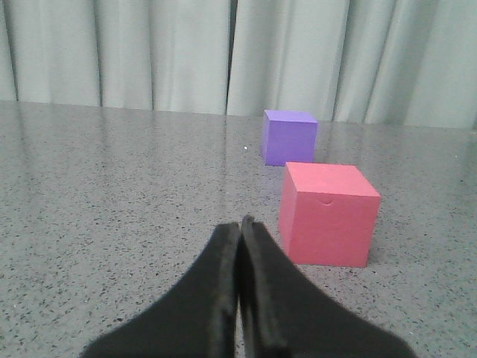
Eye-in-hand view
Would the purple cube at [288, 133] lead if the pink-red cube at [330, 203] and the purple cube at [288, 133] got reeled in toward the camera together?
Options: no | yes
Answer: no
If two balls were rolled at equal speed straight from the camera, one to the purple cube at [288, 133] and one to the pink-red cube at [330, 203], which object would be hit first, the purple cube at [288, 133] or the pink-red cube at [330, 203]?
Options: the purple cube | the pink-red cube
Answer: the pink-red cube
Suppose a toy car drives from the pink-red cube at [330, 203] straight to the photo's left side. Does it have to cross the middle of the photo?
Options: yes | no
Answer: yes
